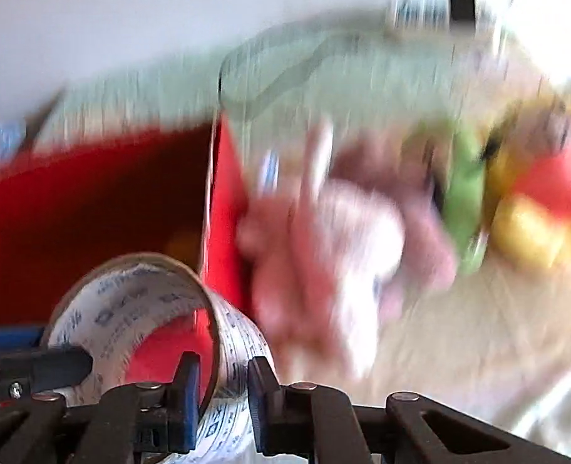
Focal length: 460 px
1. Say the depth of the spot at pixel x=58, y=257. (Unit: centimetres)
46.3 centimetres from the camera.
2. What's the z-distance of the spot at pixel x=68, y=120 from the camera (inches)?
Somewhere near 26.7 inches.
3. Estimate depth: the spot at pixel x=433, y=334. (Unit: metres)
0.340 metres from the camera.
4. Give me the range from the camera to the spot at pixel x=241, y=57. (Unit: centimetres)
About 69.1 centimetres.
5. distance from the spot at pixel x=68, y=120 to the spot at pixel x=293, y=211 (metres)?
I get 0.523 metres.
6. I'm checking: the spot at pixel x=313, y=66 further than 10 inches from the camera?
Yes.
